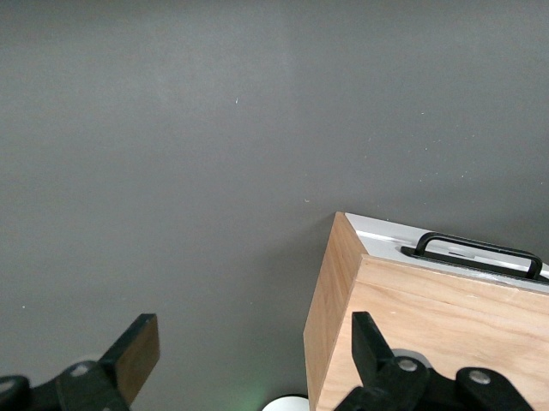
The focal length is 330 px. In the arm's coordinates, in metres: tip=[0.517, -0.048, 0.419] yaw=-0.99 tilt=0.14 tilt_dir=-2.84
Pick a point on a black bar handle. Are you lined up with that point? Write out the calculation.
Black bar handle: at (536, 265)
Going straight down, the gripper lands at: (280, 191)
Gap right in the picture ≈ 0.338 m
Gap up in the picture ≈ -0.075 m
Picture right, in the arm's axes = (cos(yaw), sin(yaw)) = (cos(-0.99), sin(-0.99)) = (0.549, -0.836)
Picture up, in the arm's axes = (-sin(yaw), cos(yaw)) = (0.836, 0.549)
Move = gap right · picture right + gap up · picture up = 0.338 · (0.549, -0.836) + (-0.075) · (0.836, 0.549) = (0.123, -0.324) m
New position = tip + move = (0.517, -0.048) + (0.123, -0.324) = (0.640, -0.372) m
Distance to move = √(0.123² + (-0.324)²) = 0.347 m
Lined up (within 0.02 m)? 0.347 ≥ 0.02, so no
